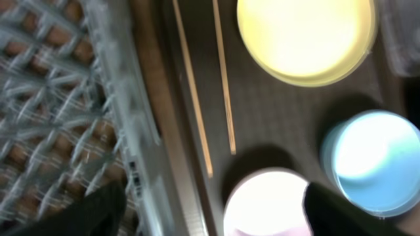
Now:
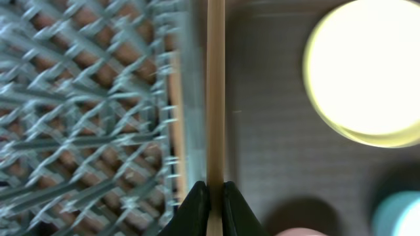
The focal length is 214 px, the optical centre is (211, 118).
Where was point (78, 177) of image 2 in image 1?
[33, 168]
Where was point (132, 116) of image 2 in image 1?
[76, 98]
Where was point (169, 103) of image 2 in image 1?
[109, 78]
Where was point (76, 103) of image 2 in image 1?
[13, 96]
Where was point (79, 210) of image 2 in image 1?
[40, 201]
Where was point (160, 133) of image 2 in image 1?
[108, 109]
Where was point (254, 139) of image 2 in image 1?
[202, 100]
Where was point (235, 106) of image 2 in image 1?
[178, 72]
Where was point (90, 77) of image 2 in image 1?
[23, 66]
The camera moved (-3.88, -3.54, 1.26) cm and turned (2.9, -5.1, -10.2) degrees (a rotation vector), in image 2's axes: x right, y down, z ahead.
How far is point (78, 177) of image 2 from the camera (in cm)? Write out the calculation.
Same point in image 1: (33, 168)
Lens distortion: small
With the camera's turn undone = (33, 168) rotated by (-2.9, 5.1, 10.2) degrees = (55, 147)
Disparity in y = 147 - 177 = -30 px
Pixels from centre = 147 - 118 = 29 px
Depth = (focal length * move down - pixels from centre * move ahead) / disparity = (214 * (-3.54) - 29 * 1.26) / (-30) = (-757.56 - 36.54) / (-30) = -794.1 / (-30) = 26.5 cm
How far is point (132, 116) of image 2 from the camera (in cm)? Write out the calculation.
Same point in image 1: (76, 98)
Lens distortion: small
With the camera's turn undone = (76, 98) rotated by (-2.9, 5.1, 10.2) degrees = (106, 89)
Disparity in y = 89 - 116 = -27 px
Pixels from centre = 89 - 118 = -29 px
Depth = (focal length * move down - pixels from centre * move ahead) / disparity = (214 * (-3.54) - (-29) * 1.26) / (-27) = (-757.56 - (-36.54)) / (-27) = -721.02 / (-27) = 26.7 cm
